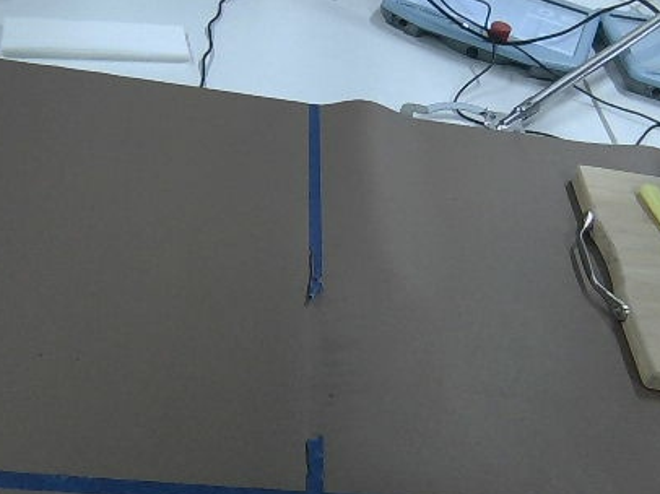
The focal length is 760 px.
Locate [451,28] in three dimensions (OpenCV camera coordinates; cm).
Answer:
(16.7, -30.1, 104.3)

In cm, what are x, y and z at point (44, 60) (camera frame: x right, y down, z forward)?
(-32.6, -21.3, 87.4)

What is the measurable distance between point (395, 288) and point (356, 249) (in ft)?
0.151

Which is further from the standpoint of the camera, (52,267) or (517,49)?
(517,49)

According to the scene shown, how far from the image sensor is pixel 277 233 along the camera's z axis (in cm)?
56.8

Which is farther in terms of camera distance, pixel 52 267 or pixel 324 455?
pixel 52 267

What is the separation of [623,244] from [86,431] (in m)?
0.424

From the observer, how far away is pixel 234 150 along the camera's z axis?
63.4 centimetres

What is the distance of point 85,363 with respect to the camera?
45.4 centimetres

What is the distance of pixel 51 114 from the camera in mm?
626

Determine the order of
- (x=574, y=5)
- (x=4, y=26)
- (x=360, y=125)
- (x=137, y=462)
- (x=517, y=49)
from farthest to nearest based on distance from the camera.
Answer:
(x=574, y=5)
(x=517, y=49)
(x=4, y=26)
(x=360, y=125)
(x=137, y=462)

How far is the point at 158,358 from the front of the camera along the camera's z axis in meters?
0.465

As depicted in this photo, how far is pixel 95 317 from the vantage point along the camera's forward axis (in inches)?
18.91

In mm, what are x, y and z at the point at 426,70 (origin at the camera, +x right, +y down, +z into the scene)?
(129, -234, 1007)

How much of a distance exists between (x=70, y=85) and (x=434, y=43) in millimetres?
568

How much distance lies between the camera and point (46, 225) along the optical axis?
0.534 m

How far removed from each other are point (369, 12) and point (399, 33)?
64 millimetres

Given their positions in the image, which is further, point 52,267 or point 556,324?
point 556,324

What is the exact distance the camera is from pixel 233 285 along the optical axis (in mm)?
521

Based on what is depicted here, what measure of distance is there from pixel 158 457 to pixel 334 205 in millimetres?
259

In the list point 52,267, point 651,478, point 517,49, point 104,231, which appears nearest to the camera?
point 651,478

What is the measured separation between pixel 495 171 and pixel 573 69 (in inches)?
16.29

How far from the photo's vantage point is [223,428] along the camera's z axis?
0.437m
